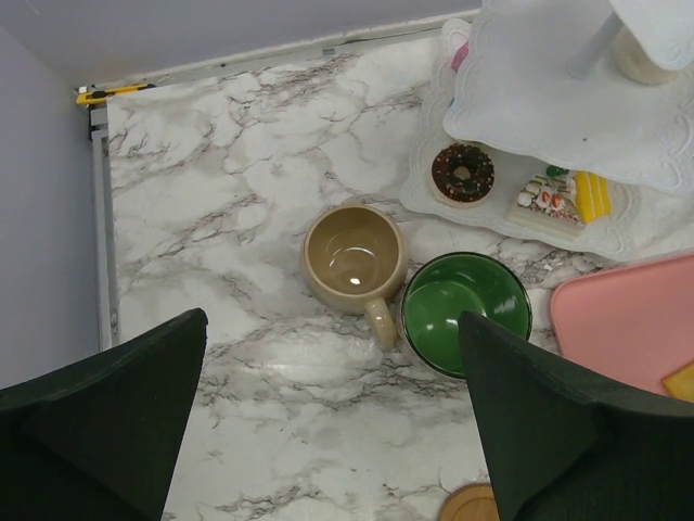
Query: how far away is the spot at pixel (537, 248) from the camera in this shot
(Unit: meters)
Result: Estimated at 0.456 m.
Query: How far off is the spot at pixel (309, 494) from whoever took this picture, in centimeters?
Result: The spot at pixel (309, 494) sits about 40.9 cm away.
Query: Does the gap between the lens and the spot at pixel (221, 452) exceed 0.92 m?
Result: no
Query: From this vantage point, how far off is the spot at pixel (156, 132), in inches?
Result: Maybe 19.6 in.
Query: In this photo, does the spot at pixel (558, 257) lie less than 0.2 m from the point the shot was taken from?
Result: no
